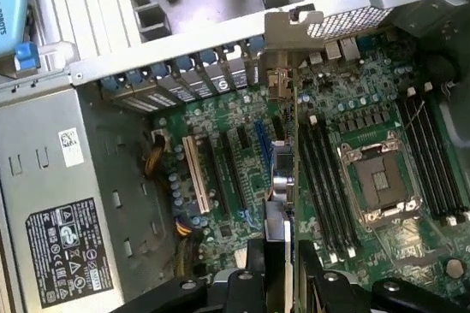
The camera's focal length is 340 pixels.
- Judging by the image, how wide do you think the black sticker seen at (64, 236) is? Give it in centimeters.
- Just about 5.0 cm.
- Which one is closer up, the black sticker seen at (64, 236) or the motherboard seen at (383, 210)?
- The black sticker sits closer.
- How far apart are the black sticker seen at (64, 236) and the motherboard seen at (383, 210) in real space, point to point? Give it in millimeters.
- 310 mm
